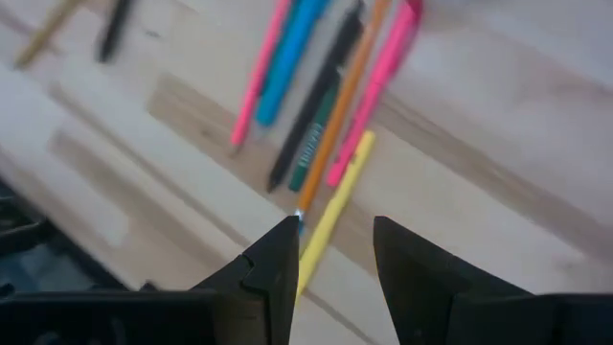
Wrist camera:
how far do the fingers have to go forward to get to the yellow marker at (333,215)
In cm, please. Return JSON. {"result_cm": 10.1}
